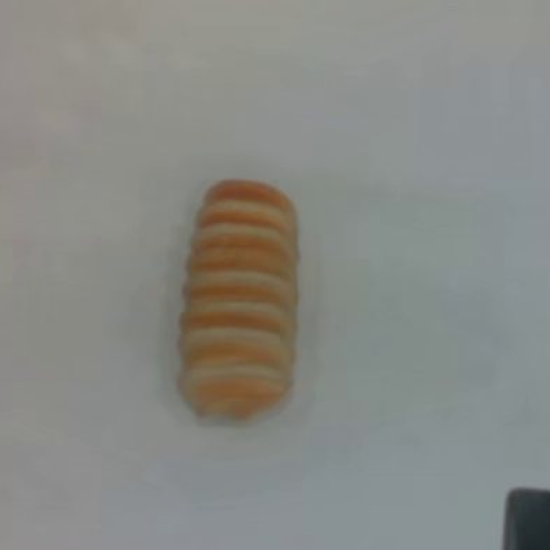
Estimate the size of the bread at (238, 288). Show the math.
Physical size ≈ 13.9 cm
Edges: (238, 181), (238, 418)
Size in pixels = 418 − 181 = 237 px
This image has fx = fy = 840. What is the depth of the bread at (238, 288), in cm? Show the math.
Distance = focal length × physical size ÷ size in pixels = 840 × 13.9 ÷ 237 = 49.3 cm
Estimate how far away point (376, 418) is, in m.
0.487
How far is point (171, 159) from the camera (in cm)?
53.5
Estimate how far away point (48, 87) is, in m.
0.540
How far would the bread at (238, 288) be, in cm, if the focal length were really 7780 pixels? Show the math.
Distance = focal length × physical size ÷ size in pixels = 7780 × 13.9 ÷ 237 = 456.3 cm
